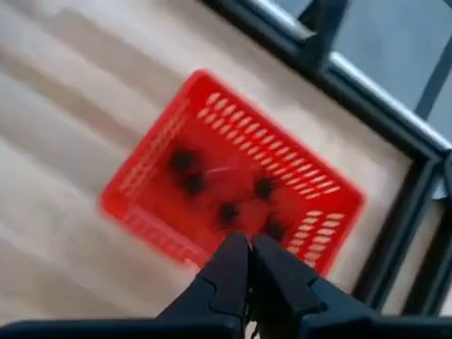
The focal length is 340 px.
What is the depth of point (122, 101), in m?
0.27
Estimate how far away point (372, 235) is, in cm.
31.4
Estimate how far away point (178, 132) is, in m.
0.27
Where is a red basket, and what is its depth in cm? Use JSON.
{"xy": [217, 176], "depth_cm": 27.9}
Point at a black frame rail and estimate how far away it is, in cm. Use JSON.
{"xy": [299, 45], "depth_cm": 29.2}
